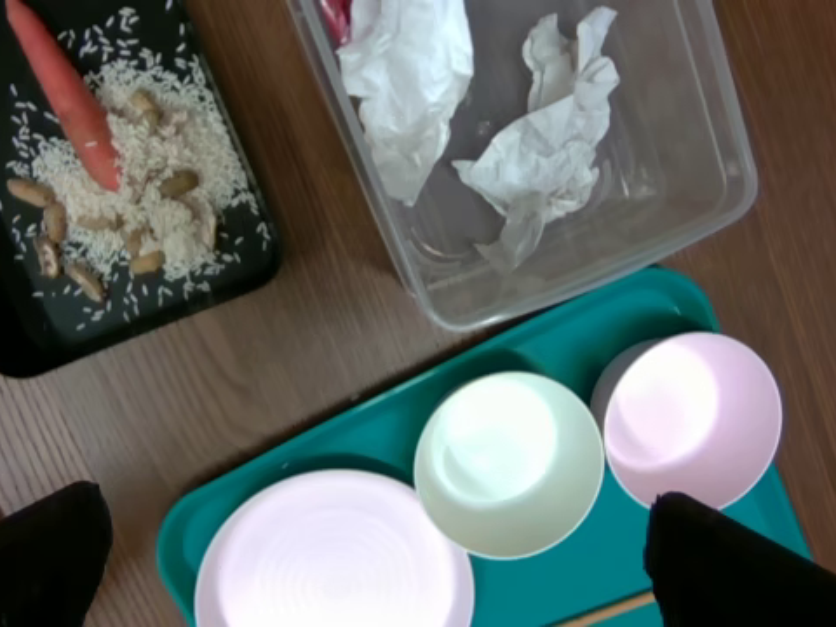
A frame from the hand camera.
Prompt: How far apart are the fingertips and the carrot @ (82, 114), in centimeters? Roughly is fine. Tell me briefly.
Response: About 32 centimetres.

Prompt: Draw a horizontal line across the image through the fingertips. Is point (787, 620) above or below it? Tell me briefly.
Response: In the image, point (787, 620) is below the fingertips.

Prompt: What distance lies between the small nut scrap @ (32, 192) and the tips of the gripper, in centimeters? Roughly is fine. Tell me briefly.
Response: Estimated at 34 centimetres.

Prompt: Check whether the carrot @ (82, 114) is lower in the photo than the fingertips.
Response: No.

